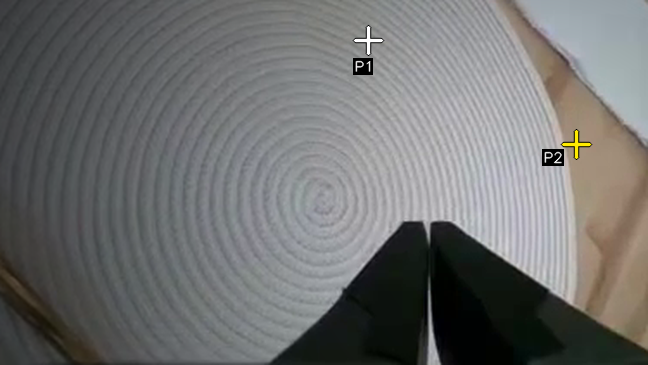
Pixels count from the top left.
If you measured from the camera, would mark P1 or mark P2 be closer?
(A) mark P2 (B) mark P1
B
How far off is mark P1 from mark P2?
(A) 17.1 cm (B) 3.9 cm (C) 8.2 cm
A
